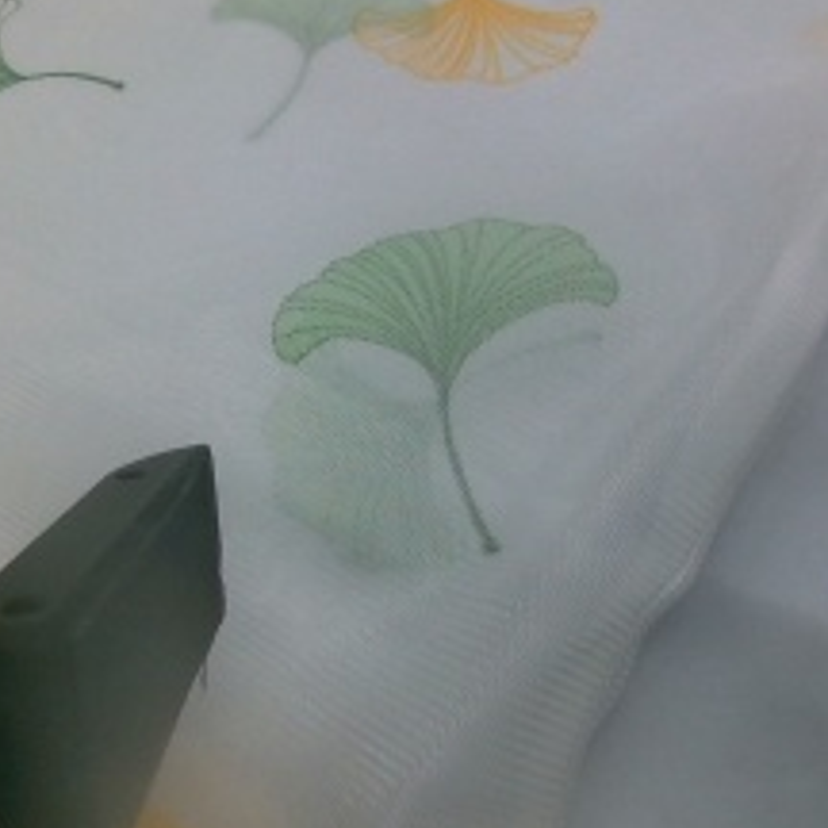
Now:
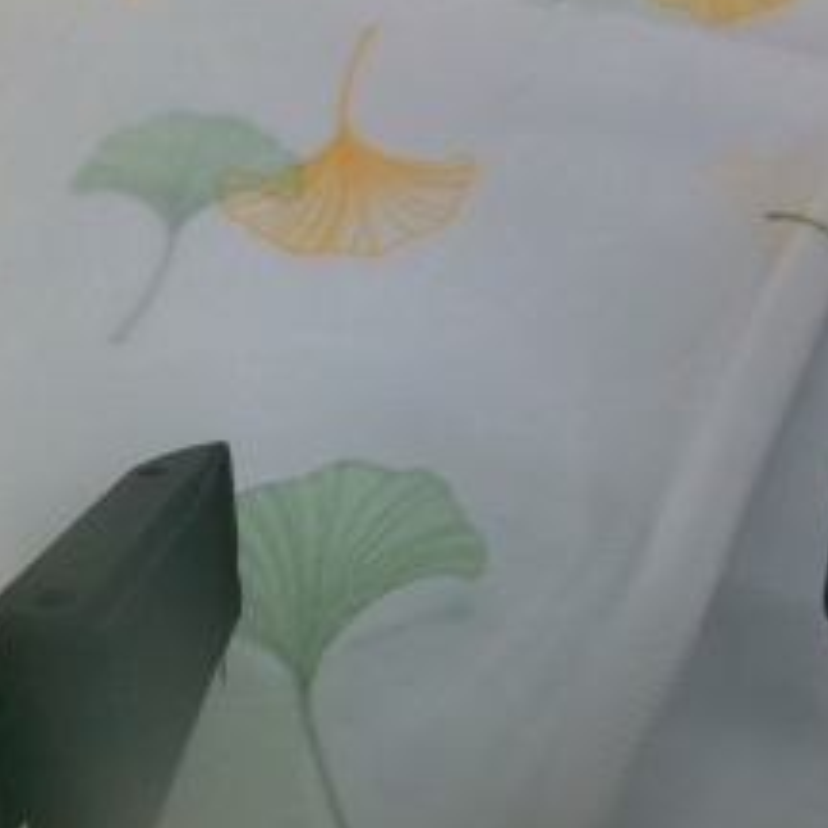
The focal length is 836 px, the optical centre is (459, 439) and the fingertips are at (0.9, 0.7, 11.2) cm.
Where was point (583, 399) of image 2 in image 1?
[704, 185]
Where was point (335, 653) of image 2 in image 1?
[475, 367]
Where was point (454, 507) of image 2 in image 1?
[589, 251]
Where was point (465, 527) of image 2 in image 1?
[600, 265]
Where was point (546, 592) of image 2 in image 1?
[675, 319]
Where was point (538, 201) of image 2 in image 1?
[656, 44]
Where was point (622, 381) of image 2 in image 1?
[740, 173]
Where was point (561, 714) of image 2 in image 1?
[687, 418]
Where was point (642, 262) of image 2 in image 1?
[756, 87]
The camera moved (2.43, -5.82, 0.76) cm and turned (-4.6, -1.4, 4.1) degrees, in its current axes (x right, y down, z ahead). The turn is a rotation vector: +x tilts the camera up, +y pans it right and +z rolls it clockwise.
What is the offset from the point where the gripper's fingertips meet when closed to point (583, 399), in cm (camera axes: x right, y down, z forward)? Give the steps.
Match in image 1: (704, 185)
Lens distortion: small
With the camera's turn undone = (704, 185) rotated by (4.6, 1.4, -4.1) degrees = (712, 89)
Disparity in y = 89 − 399 = -310 px
Pixels from centre = 89 − 439 = -350 px
Depth = (focal length × move down − pixels from centre × move ahead) / disparity = (836 × (-5.82) − (-350) × 0.76) / (-310) = (-4865.52 − (-266)) / (-310) = -4599.52 / (-310) = 14.8 cm
Right of the camera = (x − centre x) × depth / focal length = (583 − 459) × 14.8 / 836 = 2.2 cm
Down from the camera = (y − centre y) × depth / focal length = (399 − 439) × 14.8 / 836 = -0.7 cm
From the fingertips = (right, down, depth) − fingertips = (2.2, -0.7, 14.8) − (0.9, 0.7, 11.2) = (1.3, -1.4, 3.6) cm
Between the fingers? no
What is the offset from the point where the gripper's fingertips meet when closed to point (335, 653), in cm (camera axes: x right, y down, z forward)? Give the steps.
Match in image 1: (475, 367)
Lens distortion: small
With the camera's turn undone = (475, 367) rotated by (4.6, 1.4, -4.1) degrees = (488, 297)
Disparity in y = 297 − 653 = -356 px
Pixels from centre = 297 − 439 = -142 px
Depth = (focal length × move down − pixels from centre × move ahead) / disparity = (836 × (-5.82) − (-142) × 0.76) / (-356) = (-4865.52 − (-107.92)) / (-356) = -4757.6 / (-356) = 13.4 cm
Right of the camera = (x − centre x) × depth / focal length = (335 − 459) × 13.4 / 836 = -2.0 cm
Down from the camera = (y − centre y) × depth / focal length = (653 − 439) × 13.4 / 836 = 3.4 cm
From the fingertips = (right, down, depth) − fingertips = (-2.0, 3.4, 13.4) − (0.9, 0.7, 11.2) = (-2.9, 2.7, 2.2) cm
Between the fingers? no
